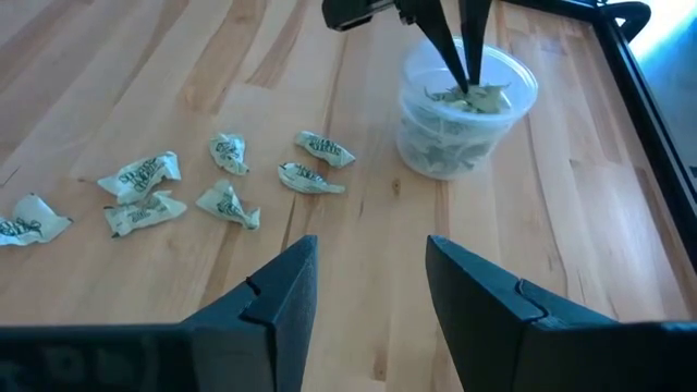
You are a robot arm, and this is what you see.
If I'm looking through this camera, how far away is the translucent cup at pixel (466, 109)?
a) 0.256 meters b) 0.783 meters c) 1.370 meters d) 0.448 meters
Answer: a
Please say if the translucent cup at pixel (466, 109) is on the left or right of the tool.
a) right b) left
Answer: a
vertical offset, wrist-cam image, gripper line to the translucent cup at pixel (466, 109)
a) down by 0.023 meters b) up by 0.023 meters
Answer: b
